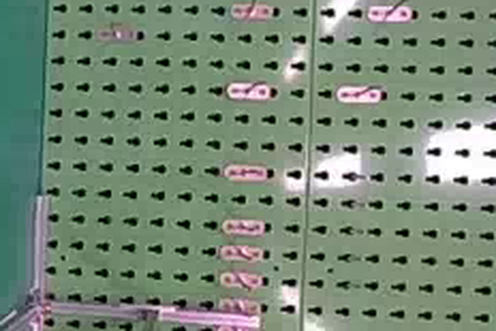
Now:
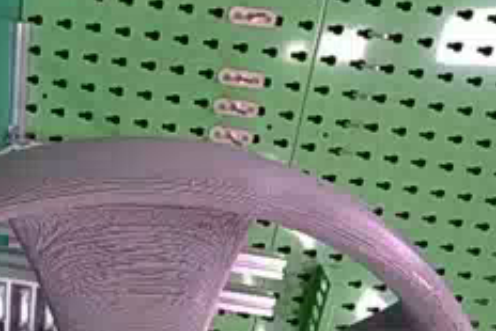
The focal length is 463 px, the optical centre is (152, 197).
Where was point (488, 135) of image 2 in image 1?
[488, 255]
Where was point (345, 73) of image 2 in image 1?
[338, 212]
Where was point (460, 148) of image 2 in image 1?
[464, 270]
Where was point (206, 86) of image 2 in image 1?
[211, 237]
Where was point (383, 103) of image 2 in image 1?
[379, 236]
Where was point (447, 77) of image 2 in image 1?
[434, 208]
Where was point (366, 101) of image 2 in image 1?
[363, 235]
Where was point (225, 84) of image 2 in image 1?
[229, 233]
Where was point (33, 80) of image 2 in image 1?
[52, 244]
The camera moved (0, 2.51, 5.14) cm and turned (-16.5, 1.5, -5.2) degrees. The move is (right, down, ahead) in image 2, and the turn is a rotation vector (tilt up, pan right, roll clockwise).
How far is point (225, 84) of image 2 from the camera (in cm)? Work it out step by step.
Same point in image 1: (229, 233)
Lens distortion: small
With the camera's turn undone = (229, 233) rotated by (16.5, -1.5, 5.2) degrees = (220, 105)
Shift in y = 105 - 84 = 21 px
Pixels from centre = 105 - 197 = -92 px
Depth = (focal length · move down - pixels from centre · move ahead) / shift = (463 · 2.51 - (-92) · 5.14) / 21 = (1162.13 - (-472.88)) / 21 = 1635.01 / 21 = 77.9 cm
